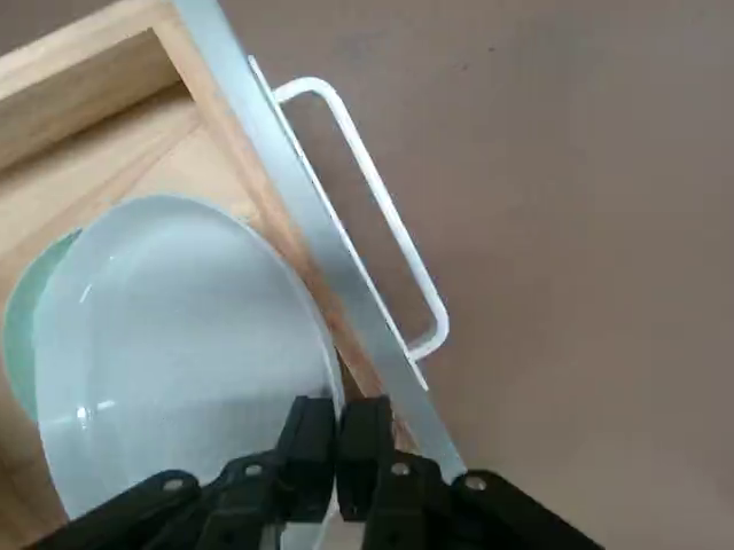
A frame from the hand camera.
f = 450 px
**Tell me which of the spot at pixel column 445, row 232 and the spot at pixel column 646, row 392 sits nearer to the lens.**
The spot at pixel column 445, row 232 is nearer the lens.

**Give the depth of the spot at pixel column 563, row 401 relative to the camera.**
Roughly 58.0cm.

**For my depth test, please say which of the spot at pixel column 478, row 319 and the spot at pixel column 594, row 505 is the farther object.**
The spot at pixel column 594, row 505 lies farther out.

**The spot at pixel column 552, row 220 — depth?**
It's about 52.8cm away.

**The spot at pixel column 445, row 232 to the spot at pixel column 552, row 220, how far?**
13.3cm

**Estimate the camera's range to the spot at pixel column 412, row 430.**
Its depth is about 21.2cm.

